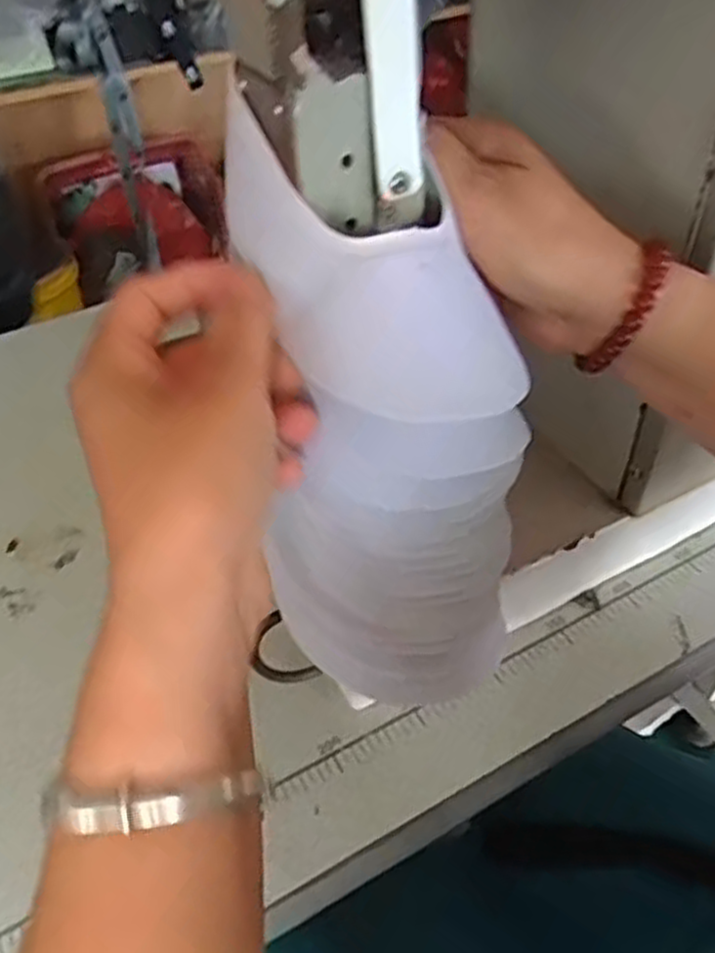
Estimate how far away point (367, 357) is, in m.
0.250
